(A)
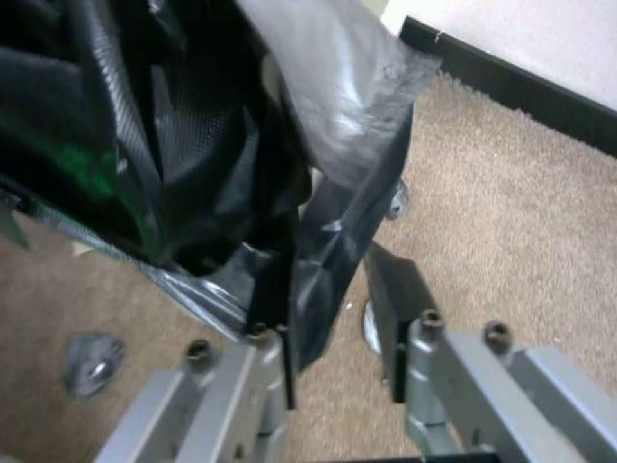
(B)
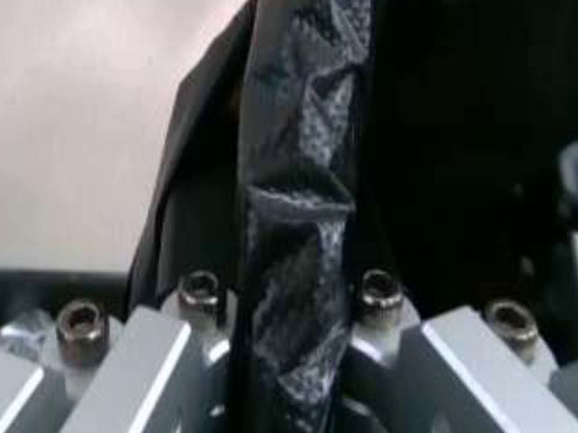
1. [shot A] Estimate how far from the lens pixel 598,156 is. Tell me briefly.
Somewhere near 474 mm.
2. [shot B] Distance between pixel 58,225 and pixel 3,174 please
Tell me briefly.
Just about 63 mm.
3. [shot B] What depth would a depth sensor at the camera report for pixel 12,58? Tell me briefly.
I'd estimate 429 mm.
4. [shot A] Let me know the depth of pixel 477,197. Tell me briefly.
About 434 mm from the camera.
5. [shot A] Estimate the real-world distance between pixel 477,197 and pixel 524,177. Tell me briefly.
roughly 85 mm
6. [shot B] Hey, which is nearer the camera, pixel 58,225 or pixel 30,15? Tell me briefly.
That would be pixel 30,15.
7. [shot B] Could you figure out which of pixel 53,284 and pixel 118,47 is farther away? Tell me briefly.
Probably pixel 53,284.
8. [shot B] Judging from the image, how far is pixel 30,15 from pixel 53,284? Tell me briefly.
Just about 205 mm.
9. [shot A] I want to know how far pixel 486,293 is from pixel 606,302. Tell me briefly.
158 mm or so.
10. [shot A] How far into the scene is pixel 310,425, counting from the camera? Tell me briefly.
Maybe 328 mm.
